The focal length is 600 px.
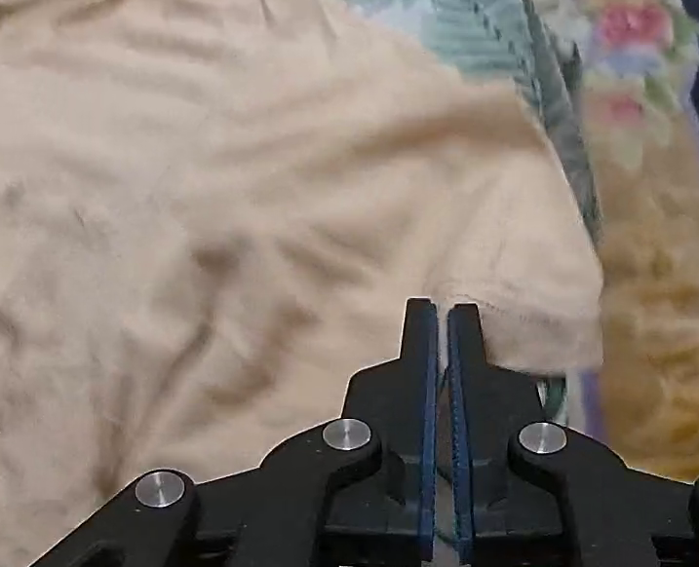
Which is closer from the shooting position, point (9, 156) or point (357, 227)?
point (357, 227)

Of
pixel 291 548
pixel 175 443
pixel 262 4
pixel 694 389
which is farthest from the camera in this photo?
pixel 694 389

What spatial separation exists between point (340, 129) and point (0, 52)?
260 mm

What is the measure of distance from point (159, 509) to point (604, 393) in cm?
39.0

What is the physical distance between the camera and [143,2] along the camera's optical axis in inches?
12.10

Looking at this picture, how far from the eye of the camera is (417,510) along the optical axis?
7.6 centimetres

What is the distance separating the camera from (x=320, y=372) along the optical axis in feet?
0.527

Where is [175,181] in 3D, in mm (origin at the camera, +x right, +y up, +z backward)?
(-63, 35, -209)

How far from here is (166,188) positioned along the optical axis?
0.681ft

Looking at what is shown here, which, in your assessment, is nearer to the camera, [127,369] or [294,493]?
[294,493]

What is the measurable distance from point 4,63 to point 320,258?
27.1 centimetres

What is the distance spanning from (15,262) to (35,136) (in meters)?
0.081

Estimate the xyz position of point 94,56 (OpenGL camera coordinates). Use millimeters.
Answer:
(-140, 112, -283)

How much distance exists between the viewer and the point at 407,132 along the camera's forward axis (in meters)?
0.194

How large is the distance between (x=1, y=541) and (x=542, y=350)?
16.1cm

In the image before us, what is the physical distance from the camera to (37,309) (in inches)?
7.17

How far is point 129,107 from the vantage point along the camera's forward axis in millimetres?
246

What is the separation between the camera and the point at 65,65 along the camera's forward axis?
0.285m

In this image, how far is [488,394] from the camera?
0.309 ft

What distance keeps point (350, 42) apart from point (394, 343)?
0.155 metres

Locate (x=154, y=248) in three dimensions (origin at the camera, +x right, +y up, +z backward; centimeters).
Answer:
(-6.3, 0.9, -18.7)

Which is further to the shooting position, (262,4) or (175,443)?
(262,4)

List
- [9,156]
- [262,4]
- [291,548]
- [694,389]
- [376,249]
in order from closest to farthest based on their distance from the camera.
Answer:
[291,548] → [376,249] → [9,156] → [262,4] → [694,389]
